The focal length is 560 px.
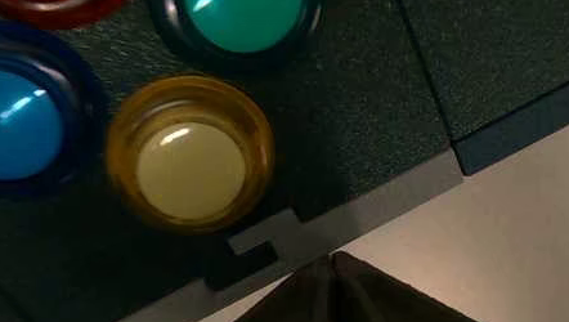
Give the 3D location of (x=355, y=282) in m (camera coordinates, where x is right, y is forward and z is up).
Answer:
(0.015, 0.115, -0.025)

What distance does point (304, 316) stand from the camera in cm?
9.9

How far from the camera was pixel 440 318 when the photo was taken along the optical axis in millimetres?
95

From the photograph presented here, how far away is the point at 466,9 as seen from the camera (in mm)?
111

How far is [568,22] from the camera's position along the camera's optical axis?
11.6 centimetres

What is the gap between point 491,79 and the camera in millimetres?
118

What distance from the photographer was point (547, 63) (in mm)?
119

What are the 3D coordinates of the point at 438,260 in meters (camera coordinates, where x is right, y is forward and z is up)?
(0.067, 0.240, -0.043)

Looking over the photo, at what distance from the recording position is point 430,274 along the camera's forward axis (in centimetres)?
24.2

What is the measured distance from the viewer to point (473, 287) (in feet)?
0.817

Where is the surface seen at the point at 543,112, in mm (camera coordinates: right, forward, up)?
(58, 123, 11)

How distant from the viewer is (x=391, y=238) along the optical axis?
9.11 inches
